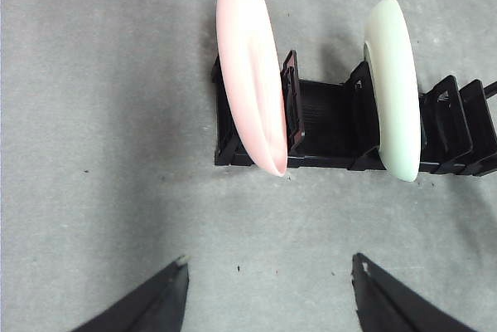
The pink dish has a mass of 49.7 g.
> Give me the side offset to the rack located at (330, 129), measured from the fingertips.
7.4 centimetres to the right.
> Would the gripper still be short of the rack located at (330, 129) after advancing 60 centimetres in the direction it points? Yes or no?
No.
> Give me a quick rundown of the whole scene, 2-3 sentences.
A black slotted rack sits on a grey, speckled surface near the top right, holding a pink dish and a pale green dish on edge. Two dark gripper fingers come in from the bottom of the frame, with nothing between them but bare surface.
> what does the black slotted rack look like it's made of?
Probably plastic
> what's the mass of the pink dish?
49.7 g
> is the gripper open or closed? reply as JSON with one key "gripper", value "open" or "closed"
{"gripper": "open"}
